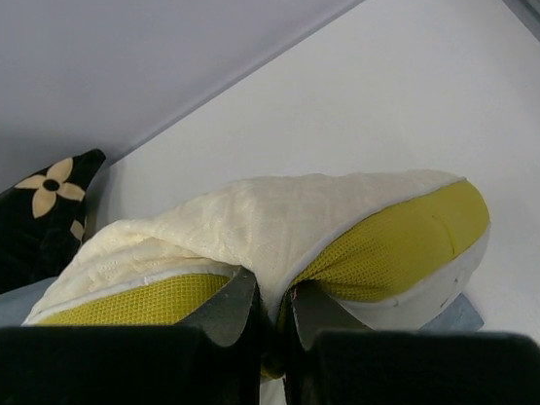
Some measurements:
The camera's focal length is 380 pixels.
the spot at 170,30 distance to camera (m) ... 0.672
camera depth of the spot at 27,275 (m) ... 0.671
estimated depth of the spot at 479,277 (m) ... 0.428
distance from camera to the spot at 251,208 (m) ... 0.138
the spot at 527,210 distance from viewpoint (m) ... 0.426
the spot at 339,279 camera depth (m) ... 0.113
